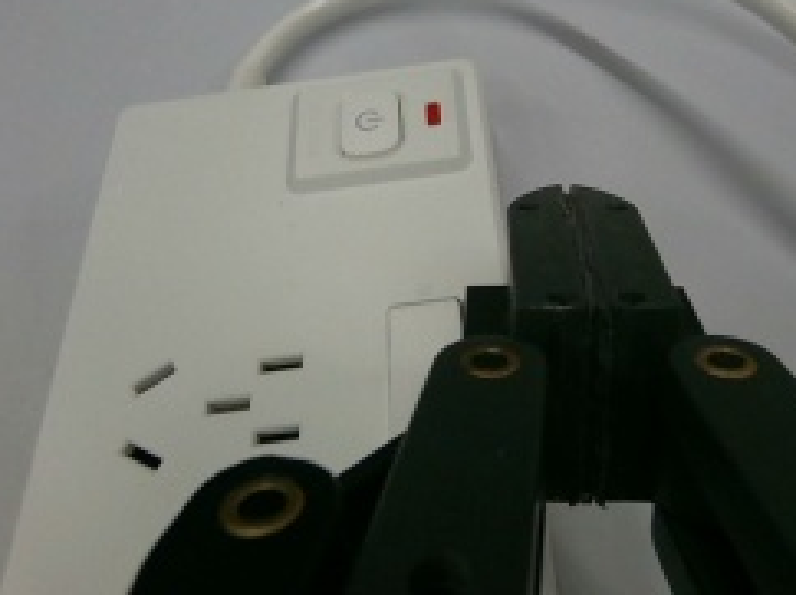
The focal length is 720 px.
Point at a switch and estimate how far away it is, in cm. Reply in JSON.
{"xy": [370, 106], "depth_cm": 15.5}
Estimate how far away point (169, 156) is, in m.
0.156
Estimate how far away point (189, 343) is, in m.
0.130
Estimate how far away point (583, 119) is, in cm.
18.4
